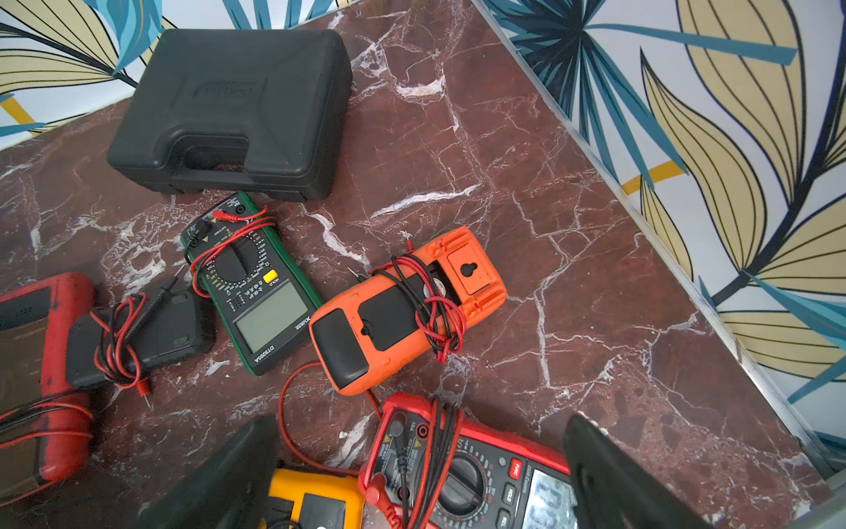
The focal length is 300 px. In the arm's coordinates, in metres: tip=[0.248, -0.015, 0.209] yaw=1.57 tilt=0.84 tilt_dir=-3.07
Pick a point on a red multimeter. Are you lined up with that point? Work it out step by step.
Red multimeter: pixel (462, 471)
Where the gripper would land if it went straight down: (432, 403)
Offset right in the picture ≈ 0.021 m
Offset up in the picture ≈ -0.042 m
Picture right, in the arm's axes = (cos(yaw), sin(yaw)) = (cos(1.57), sin(1.57)) = (0.001, 1.000)
Picture up, in the arm's axes = (-sin(yaw), cos(yaw)) = (-1.000, 0.001)
Move = offset right × picture right + offset up × picture up = 0.021 × (0.001, 1.000) + (-0.042) × (-1.000, 0.001) = (0.042, 0.021) m
Goal = tip + move = (0.248, -0.015) + (0.042, 0.021) = (0.290, 0.006) m
Distance to move = √(0.042² + 0.021²) = 0.047 m
Lined up (within 0.02 m)? 0.047 ≥ 0.02, so no
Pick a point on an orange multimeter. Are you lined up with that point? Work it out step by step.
Orange multimeter: pixel (403, 311)
Where the gripper would land if it went straight down: (432, 403)
Offset right in the picture ≈ -0.025 m
Offset up in the picture ≈ 0.068 m
Picture right, in the arm's axes = (cos(yaw), sin(yaw)) = (cos(1.57), sin(1.57)) = (0.001, 1.000)
Picture up, in the arm's axes = (-sin(yaw), cos(yaw)) = (-1.000, 0.001)
Move = offset right × picture right + offset up × picture up = -0.025 × (0.001, 1.000) + 0.068 × (-1.000, 0.001) = (-0.068, -0.025) m
Goal = tip + move = (0.248, -0.015) + (-0.068, -0.025) = (0.180, -0.040) m
Distance to move = √((-0.068)² + (-0.025)²) = 0.072 m
Lined up (within 0.02 m)? 0.072 ≥ 0.02, so no
